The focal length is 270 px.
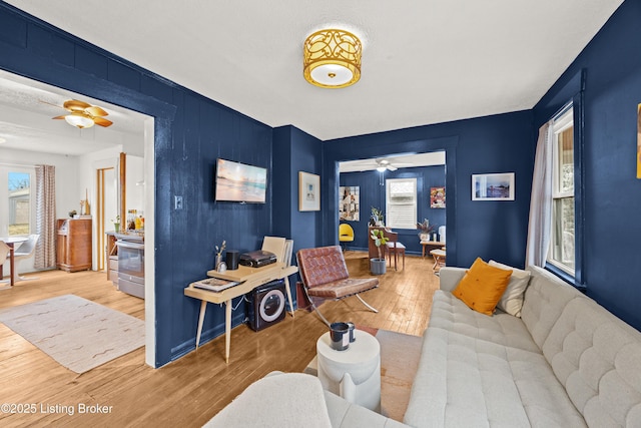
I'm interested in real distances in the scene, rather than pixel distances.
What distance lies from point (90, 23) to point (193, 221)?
170 centimetres

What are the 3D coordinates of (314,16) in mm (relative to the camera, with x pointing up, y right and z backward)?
(1208, -34, -1642)

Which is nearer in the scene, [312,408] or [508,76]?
[312,408]

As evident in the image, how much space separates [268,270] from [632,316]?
2.84 metres

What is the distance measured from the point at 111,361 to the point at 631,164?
4.15 metres

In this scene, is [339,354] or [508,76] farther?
[508,76]

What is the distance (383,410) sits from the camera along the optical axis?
184cm

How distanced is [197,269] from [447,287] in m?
2.73

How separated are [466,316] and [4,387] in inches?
150

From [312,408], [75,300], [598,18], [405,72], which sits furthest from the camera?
[75,300]

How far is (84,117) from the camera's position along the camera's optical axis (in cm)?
337

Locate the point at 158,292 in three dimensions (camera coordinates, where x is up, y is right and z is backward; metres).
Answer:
(-0.71, -1.48, -2.45)

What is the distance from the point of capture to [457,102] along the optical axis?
302 centimetres

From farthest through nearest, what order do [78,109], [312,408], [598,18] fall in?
[78,109] → [598,18] → [312,408]

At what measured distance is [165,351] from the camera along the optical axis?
2467 mm

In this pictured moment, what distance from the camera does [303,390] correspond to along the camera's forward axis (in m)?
1.05

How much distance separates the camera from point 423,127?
12.5 feet

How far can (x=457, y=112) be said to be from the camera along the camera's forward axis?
3.32 metres

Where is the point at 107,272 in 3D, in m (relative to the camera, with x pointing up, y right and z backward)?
(-1.13, -4.13, -5.21)

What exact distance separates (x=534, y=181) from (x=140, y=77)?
12.9 feet

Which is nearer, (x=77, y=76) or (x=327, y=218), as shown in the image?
(x=77, y=76)

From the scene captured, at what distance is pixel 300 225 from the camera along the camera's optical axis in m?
4.03

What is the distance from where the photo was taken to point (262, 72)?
2.33 metres
